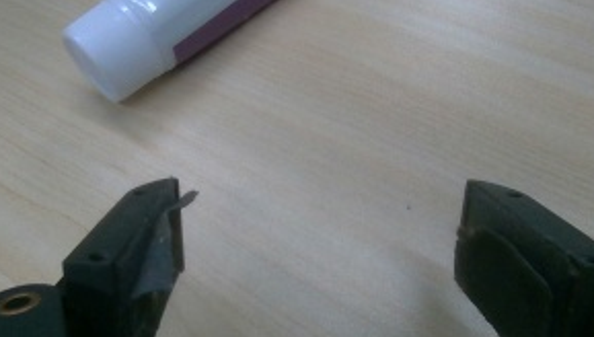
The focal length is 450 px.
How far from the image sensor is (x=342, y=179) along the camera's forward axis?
0.456ft

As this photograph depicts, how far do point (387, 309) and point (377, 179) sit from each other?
0.039 metres

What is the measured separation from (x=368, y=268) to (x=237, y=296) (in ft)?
0.123

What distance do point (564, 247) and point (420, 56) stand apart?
0.346ft

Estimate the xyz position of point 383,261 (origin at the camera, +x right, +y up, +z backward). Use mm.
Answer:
(24, -26, -127)

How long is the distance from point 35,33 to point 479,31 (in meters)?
0.170

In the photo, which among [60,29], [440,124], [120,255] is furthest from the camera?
[60,29]

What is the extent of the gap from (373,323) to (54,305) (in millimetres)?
84

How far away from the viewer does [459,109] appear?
15.0 cm

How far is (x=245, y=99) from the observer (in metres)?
0.154

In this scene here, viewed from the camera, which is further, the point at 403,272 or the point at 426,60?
the point at 426,60

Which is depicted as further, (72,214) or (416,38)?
(416,38)

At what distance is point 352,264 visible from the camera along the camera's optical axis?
0.414ft

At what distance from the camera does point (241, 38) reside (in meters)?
0.168

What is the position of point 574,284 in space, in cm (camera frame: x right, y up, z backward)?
(4.0, -1.7, -6.6)

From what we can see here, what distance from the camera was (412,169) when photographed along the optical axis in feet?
0.459

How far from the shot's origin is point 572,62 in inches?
6.20

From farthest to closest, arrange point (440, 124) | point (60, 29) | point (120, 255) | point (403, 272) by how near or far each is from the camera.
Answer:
point (60, 29) → point (440, 124) → point (403, 272) → point (120, 255)

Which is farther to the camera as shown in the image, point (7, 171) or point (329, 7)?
point (329, 7)

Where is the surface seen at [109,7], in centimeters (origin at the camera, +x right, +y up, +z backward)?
(-5.9, 5.1, -13.9)

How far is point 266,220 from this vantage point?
13.3cm

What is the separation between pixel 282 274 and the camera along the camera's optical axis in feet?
0.412

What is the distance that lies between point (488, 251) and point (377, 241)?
1.80 inches
